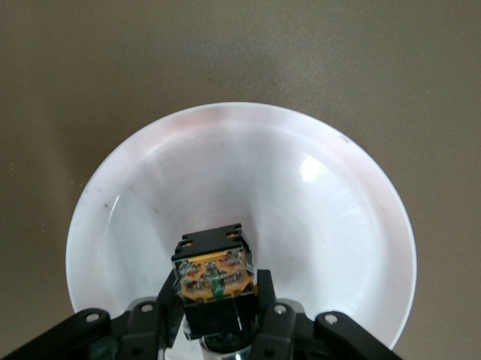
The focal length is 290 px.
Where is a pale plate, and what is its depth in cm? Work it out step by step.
Location: (321, 213)
Opposite edges: (79, 198), (412, 235)
Apparent span = √((412 - 79)² + (235 - 198)²) = 335 px
Actual span ≈ 17.1 cm
Distance from the camera = focal length · actual span / apparent span = 290 · 17.1 / 335 = 14.8 cm
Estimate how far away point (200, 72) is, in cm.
15.3
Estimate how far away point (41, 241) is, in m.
0.174
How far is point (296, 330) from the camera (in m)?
0.110
